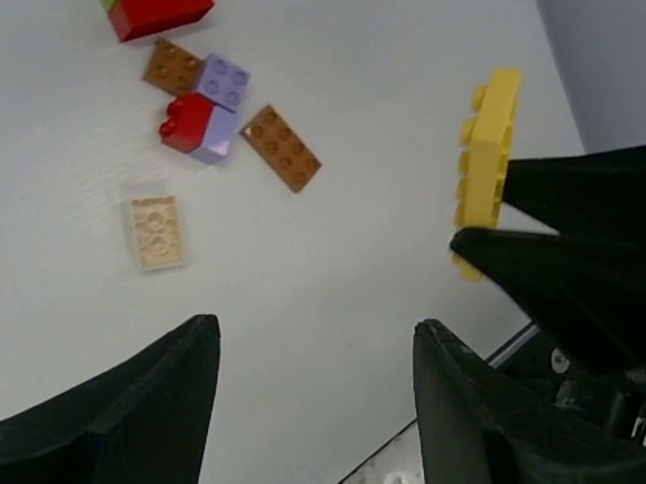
### the depth at the point at (x=376, y=301)?
[A] 719 millimetres
[B] 511 millimetres
B

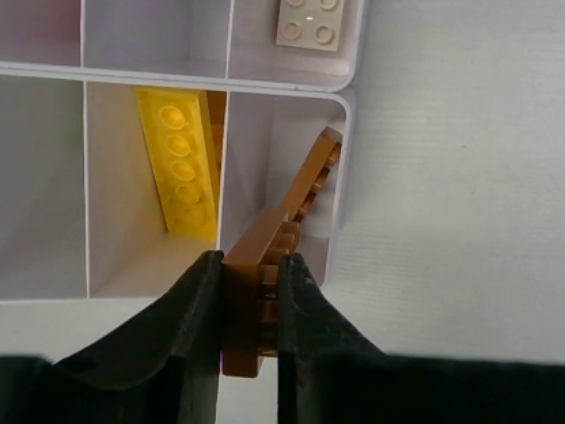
### the depth at the point at (x=431, y=75)?
[A] 609 millimetres
[B] 280 millimetres
B

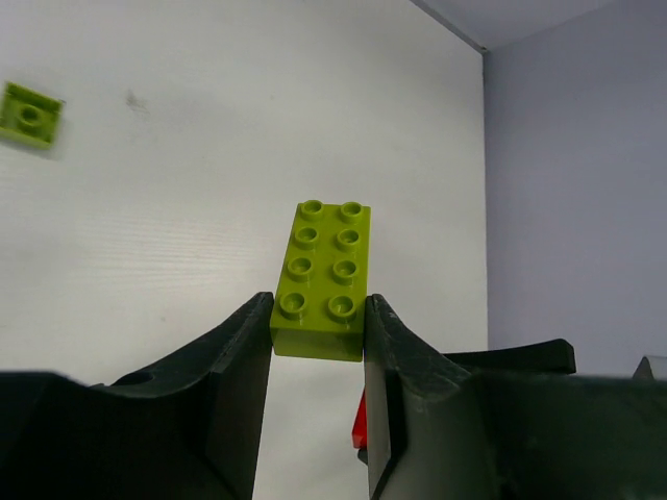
### the depth at the point at (x=229, y=244)?
[A] 699 millimetres
[B] 115 millimetres
[C] 210 millimetres
[D] 384 millimetres
D

